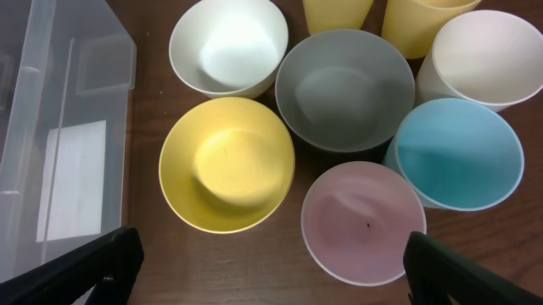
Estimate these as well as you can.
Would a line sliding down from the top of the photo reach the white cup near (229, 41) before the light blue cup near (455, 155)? yes
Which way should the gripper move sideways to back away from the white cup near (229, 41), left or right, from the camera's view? right
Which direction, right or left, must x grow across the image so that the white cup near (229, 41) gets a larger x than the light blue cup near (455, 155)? left
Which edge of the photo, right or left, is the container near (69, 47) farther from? right
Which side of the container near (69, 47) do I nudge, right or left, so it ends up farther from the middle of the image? right
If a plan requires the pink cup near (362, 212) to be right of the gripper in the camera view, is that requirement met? yes
